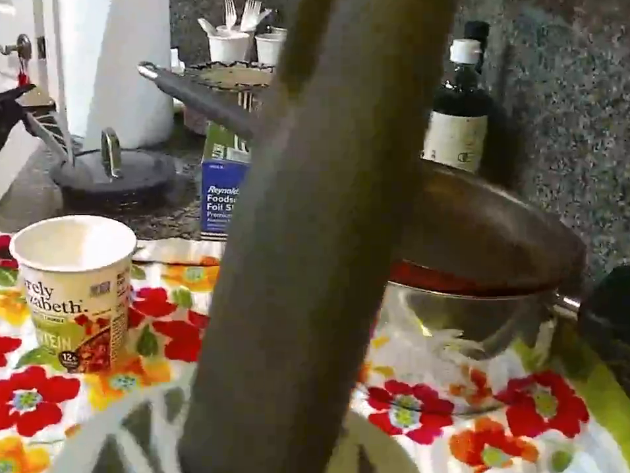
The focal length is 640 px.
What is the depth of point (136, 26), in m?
0.85
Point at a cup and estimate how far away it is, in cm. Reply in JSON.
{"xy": [88, 278], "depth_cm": 43.3}
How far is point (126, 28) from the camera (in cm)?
84.7
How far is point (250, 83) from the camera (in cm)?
96.9
